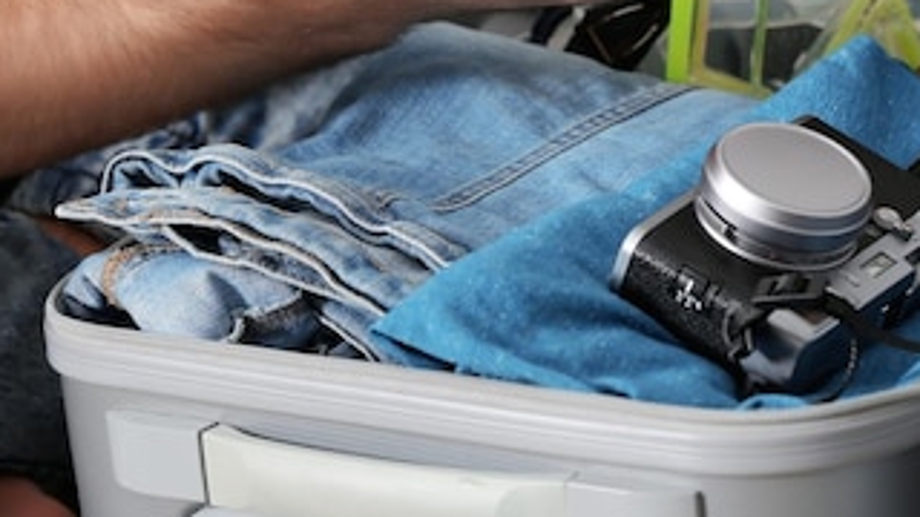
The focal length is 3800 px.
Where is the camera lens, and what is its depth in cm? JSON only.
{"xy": [783, 196], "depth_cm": 116.7}
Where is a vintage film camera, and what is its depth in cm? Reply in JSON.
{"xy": [792, 254], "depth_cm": 116.4}
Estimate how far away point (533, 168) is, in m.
1.299
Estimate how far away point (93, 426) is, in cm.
123.0
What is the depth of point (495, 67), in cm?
136.0
